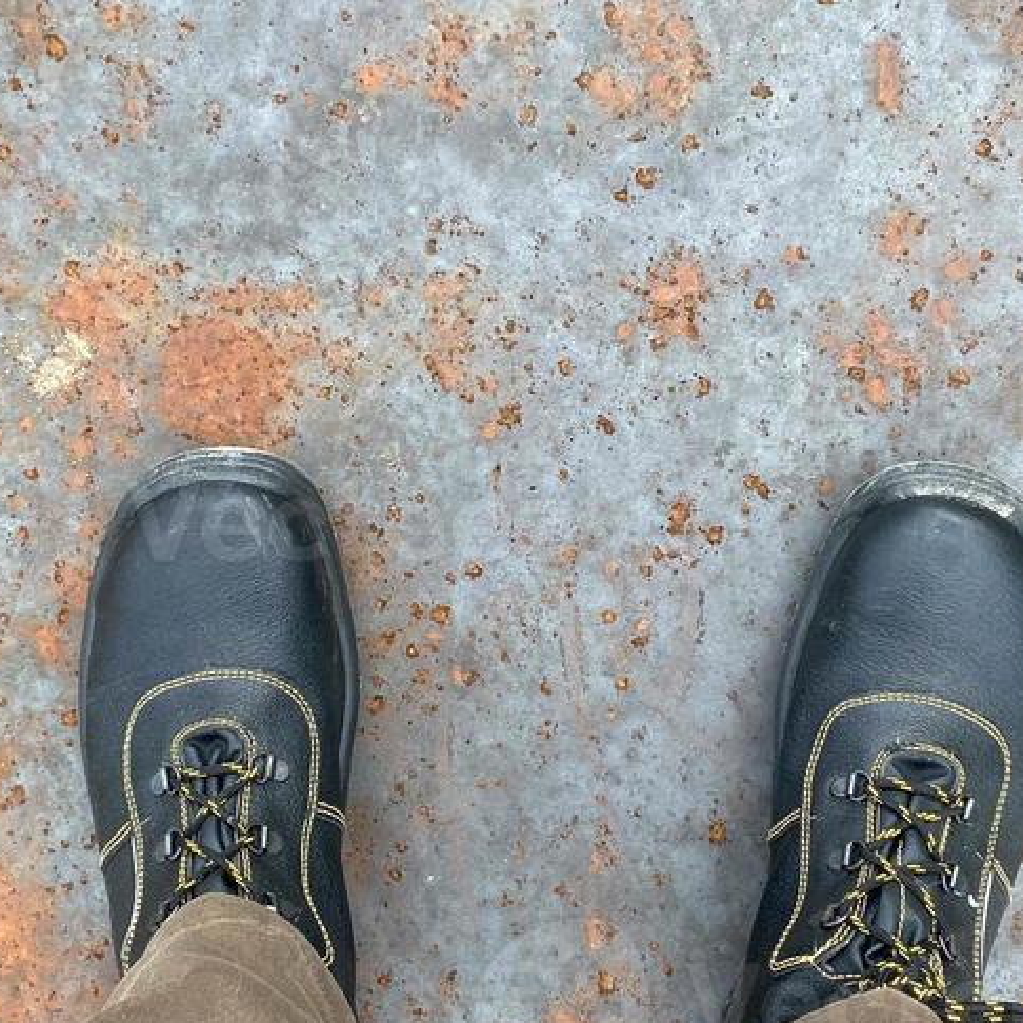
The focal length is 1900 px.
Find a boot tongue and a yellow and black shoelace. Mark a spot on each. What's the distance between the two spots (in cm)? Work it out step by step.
Boot tongue: at (897, 897), depth ≈ 72.0 cm
Yellow and black shoelace: at (916, 914), depth ≈ 71.7 cm
Difference across the image ≈ 0.9 cm
Depth difference = 72.0 - 71.7 = 0.3 cm
Distance = sqrt(difference across the image^2 + depth difference^2) = sqrt(0.9^2 + 0.3^2) = 0.9 cm
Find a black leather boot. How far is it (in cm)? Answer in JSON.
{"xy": [219, 701], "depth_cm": 73.4}
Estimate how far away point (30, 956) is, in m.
0.74
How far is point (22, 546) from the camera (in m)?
0.73
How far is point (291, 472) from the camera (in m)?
0.72
